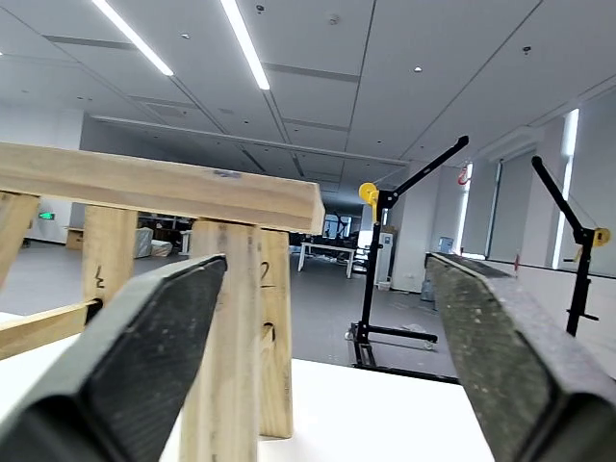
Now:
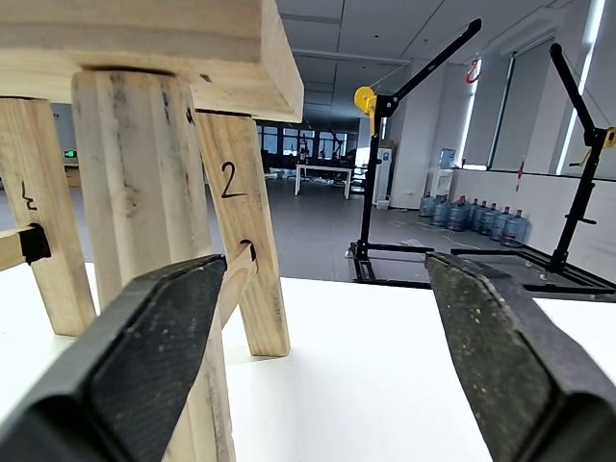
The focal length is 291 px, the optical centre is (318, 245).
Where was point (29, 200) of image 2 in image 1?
[100, 280]
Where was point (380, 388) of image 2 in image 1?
out of view
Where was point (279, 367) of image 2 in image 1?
[283, 448]
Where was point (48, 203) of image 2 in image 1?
[114, 283]
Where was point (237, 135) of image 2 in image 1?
[274, 244]
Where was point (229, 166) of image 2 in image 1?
[265, 265]
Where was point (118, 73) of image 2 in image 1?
[224, 224]
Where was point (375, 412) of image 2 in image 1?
out of view
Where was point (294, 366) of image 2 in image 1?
[297, 448]
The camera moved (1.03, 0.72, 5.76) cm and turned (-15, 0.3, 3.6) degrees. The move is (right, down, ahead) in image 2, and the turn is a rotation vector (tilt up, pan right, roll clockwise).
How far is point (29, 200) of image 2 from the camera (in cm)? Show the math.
Match in image 1: (100, 280)
Lens distortion: small
With the camera's turn undone = (100, 280) rotated by (15, -0.3, -3.6) degrees = (99, 217)
Disparity in x = 99 - 29 = 70 px
Pixels from centre = 99 - 318 = -219 px
Depth = (focal length * move right - pixels from centre * move ahead) / disparity = (291 * 1.03 - (-219) * 5.76) / 70 = (299.73 - (-1261.44)) / 70 = 1561.17 / 70 = 22.3 cm
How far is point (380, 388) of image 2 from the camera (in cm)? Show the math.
Match in image 1: out of view, so can't triangulate
Depth ≈ 25.5 cm
